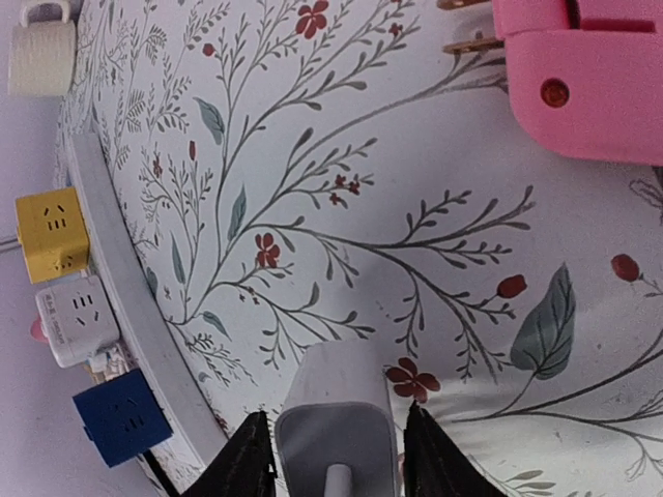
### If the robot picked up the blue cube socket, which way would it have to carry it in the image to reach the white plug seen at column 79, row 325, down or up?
up

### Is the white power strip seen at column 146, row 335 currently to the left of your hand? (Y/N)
Y

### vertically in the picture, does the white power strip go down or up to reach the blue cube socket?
down

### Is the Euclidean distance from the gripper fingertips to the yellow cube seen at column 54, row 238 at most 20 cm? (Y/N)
N

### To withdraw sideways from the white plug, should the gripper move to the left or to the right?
right

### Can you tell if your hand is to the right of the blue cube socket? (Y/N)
Y

